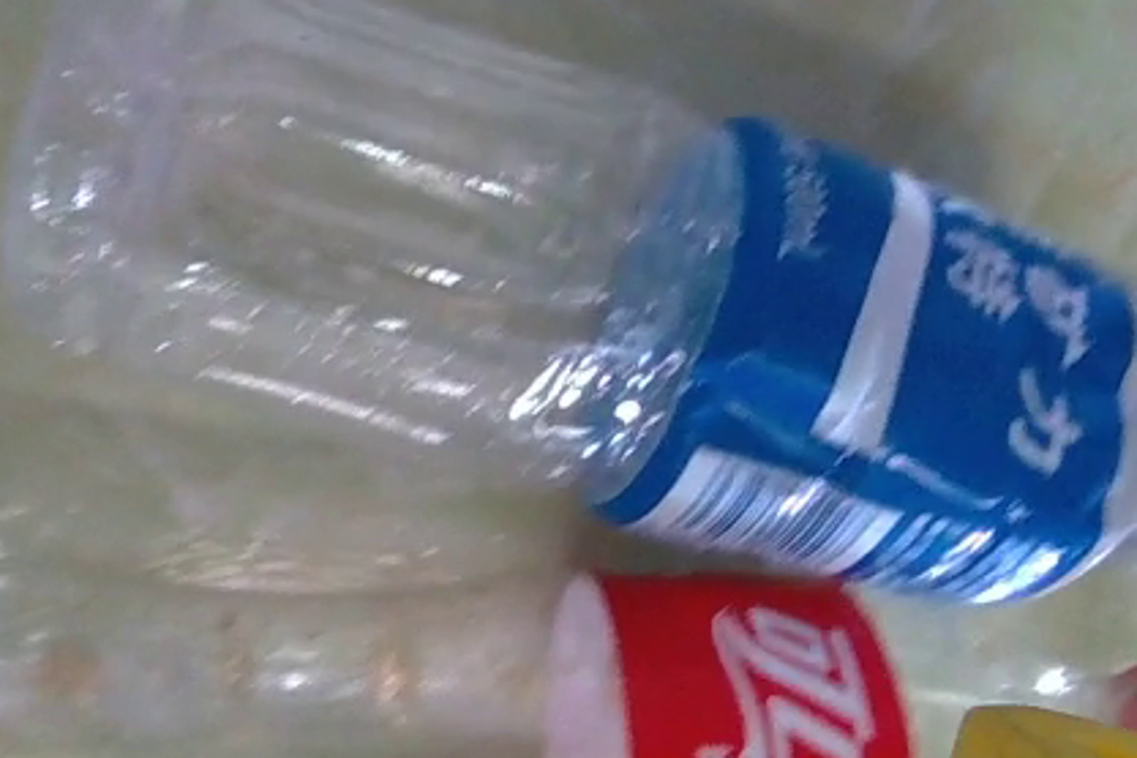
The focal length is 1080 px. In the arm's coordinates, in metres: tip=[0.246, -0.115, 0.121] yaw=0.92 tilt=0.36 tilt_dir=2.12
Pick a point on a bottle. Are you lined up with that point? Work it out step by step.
Bottle: pixel (276, 151)
Where the gripper would land: (388, 416)
Error right in the picture ≈ -0.019 m
Error up in the picture ≈ 0.048 m
Picture right, in the arm's axes = (cos(yaw), sin(yaw)) = (cos(0.92), sin(0.92)) = (0.606, 0.796)
Picture up, in the arm's axes = (-sin(yaw), cos(yaw)) = (-0.796, 0.606)
Move = error right × picture right + error up × picture up = -0.019 × (0.606, 0.796) + 0.048 × (-0.796, 0.606) = (-0.050, 0.014) m
Goal = tip + move = (0.246, -0.115) + (-0.050, 0.014) = (0.196, -0.101) m
Length of the move = √((-0.050)² + 0.014²) = 0.052 m
Lined up (within 0.02 m)? 0.052 ≥ 0.02, so no
